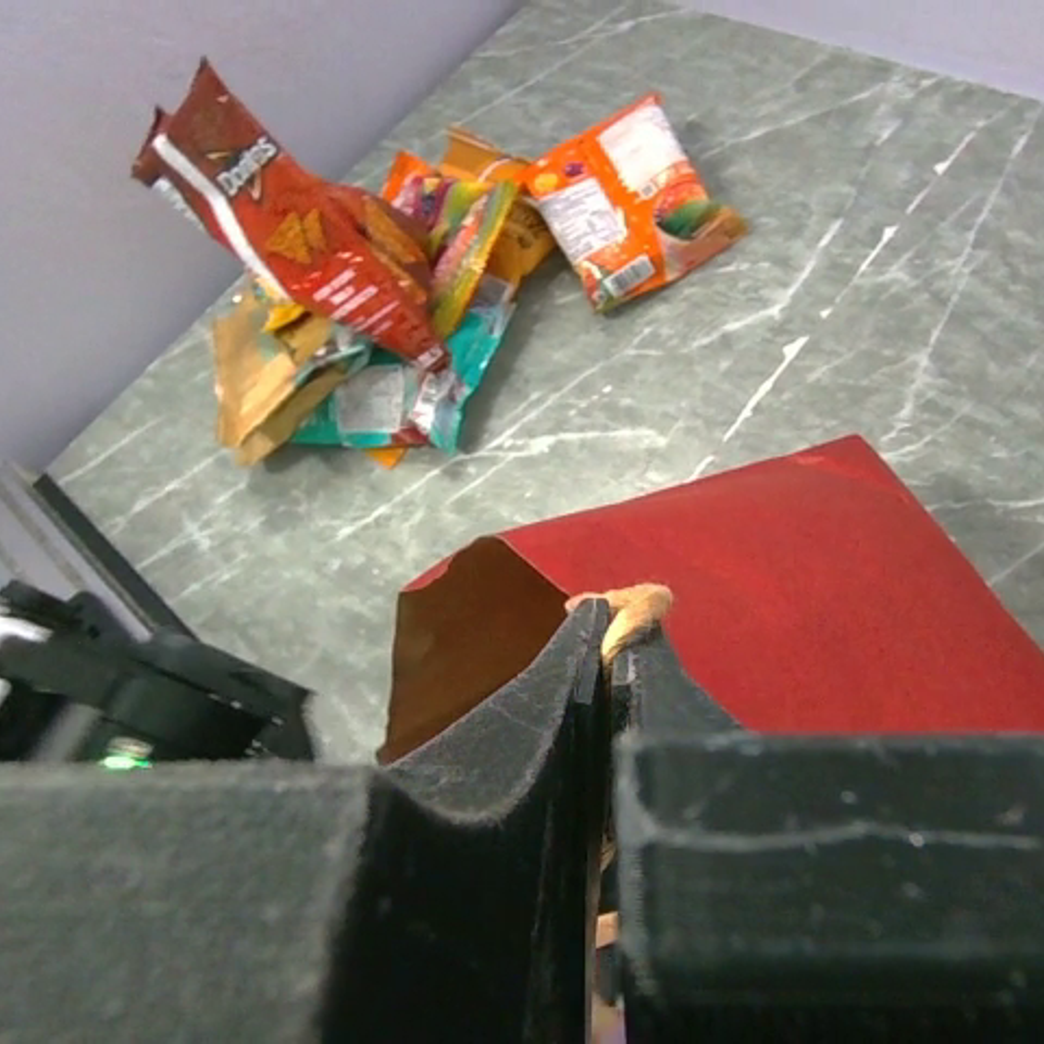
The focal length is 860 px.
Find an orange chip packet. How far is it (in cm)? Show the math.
Location: (627, 207)
Edges: (560, 245), (692, 169)
Size in the image = √((692 - 560)² + (245 - 169)²) = 152 px
True size ≈ 11.4 cm
Distance from the camera = focal length × true size / size in the image = 860 × 11.4 / 152 = 64.5 cm
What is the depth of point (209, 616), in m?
0.621
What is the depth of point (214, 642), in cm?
61.0
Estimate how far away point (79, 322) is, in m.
0.734
